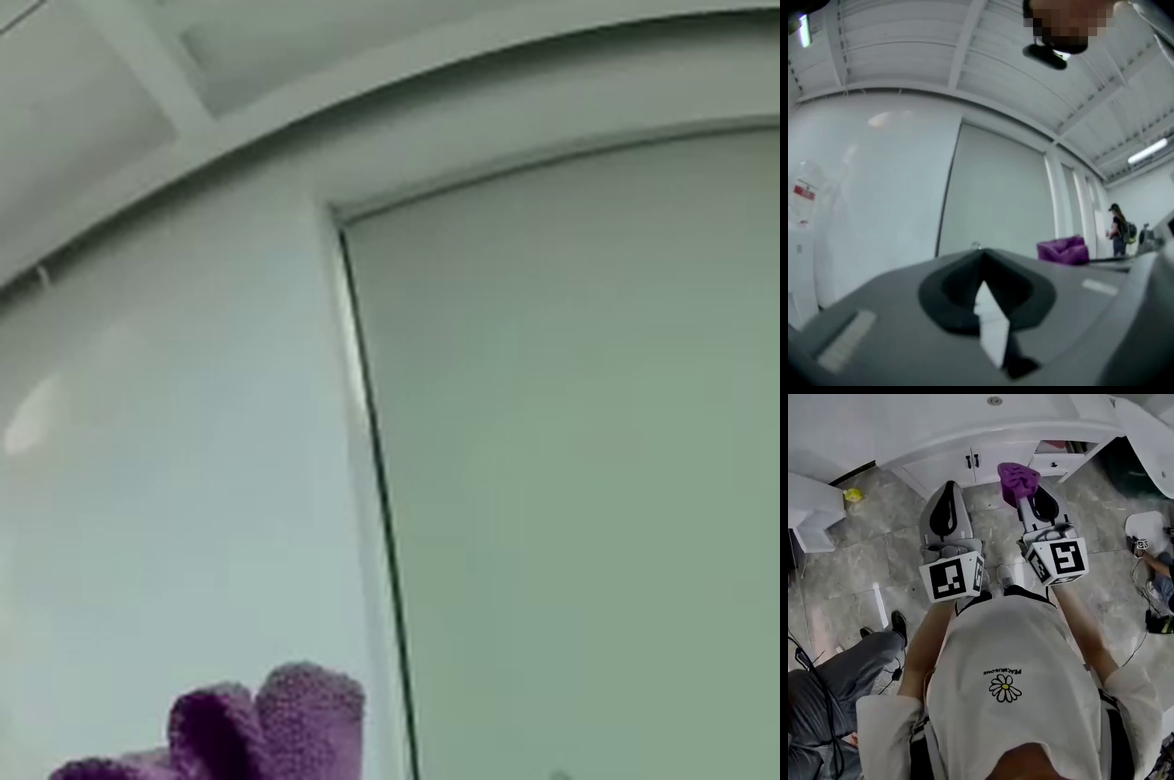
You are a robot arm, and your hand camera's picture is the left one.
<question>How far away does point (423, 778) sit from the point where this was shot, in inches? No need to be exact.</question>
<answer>34 in.</answer>
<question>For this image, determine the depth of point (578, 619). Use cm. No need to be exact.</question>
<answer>97 cm.</answer>
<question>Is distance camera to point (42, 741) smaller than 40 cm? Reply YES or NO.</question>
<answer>NO.</answer>
